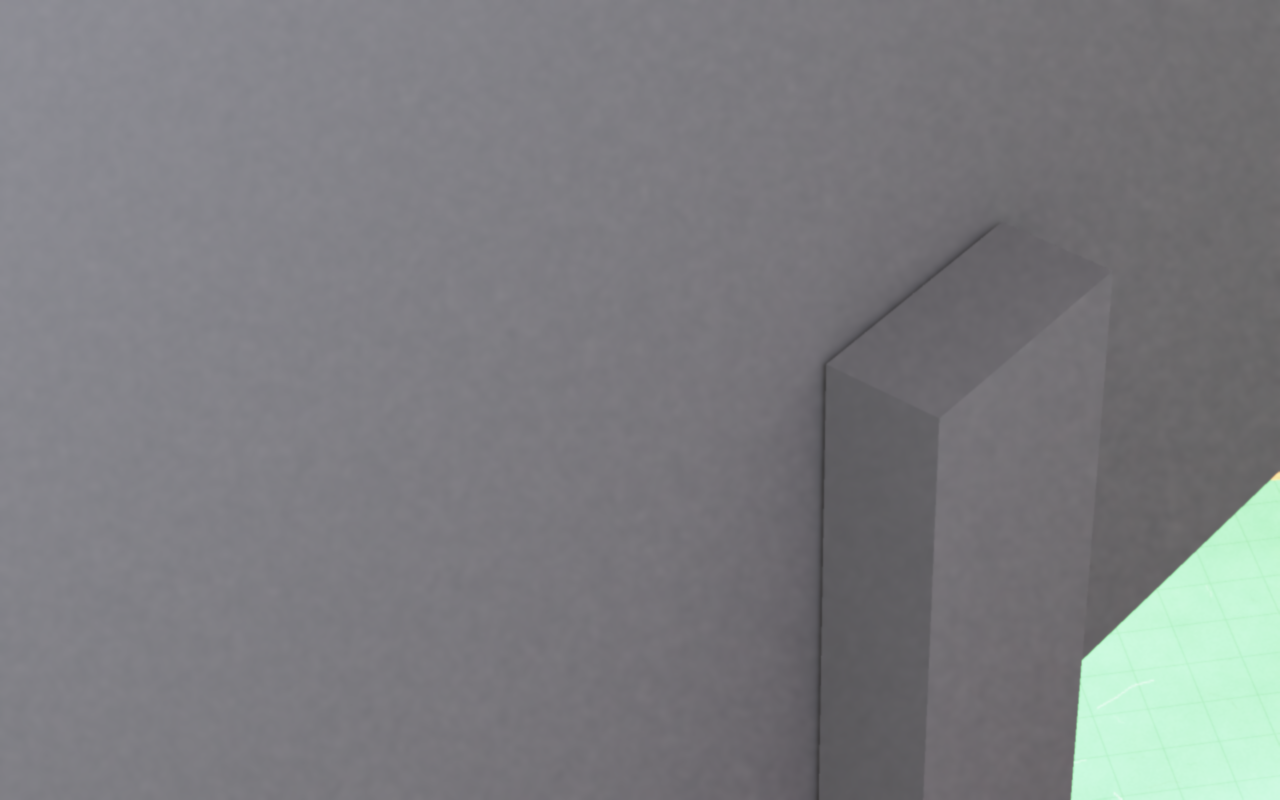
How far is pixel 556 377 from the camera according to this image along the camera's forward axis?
1.906ft

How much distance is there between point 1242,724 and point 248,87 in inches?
21.47

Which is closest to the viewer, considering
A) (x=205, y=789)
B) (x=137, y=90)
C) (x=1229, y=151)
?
(x=137, y=90)

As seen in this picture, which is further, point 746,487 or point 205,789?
point 746,487

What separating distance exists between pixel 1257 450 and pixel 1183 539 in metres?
0.031

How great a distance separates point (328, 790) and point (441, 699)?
27 mm

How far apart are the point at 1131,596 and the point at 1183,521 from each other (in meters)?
0.022

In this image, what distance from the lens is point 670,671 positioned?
2.134 ft

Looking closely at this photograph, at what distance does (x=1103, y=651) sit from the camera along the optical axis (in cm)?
99.7

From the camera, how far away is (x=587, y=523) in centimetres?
60.7

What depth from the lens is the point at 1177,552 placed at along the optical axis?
2.686ft

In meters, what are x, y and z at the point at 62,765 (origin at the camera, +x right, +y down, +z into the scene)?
(-0.083, 0.052, 0.517)

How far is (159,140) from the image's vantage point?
47.9cm

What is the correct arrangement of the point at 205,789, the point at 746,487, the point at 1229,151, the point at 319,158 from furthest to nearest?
the point at 1229,151 > the point at 746,487 > the point at 205,789 > the point at 319,158

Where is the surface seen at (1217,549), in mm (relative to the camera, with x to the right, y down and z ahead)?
(165, 43, 1029)

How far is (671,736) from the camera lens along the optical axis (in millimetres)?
661

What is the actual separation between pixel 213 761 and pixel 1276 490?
0.561m

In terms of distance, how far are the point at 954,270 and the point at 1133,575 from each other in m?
0.158

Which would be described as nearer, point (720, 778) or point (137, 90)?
point (137, 90)

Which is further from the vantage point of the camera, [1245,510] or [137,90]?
[1245,510]

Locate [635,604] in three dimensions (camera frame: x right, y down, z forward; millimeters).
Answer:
(-1, 36, 631)

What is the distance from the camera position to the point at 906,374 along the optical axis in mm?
645

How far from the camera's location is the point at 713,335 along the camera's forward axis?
615 millimetres
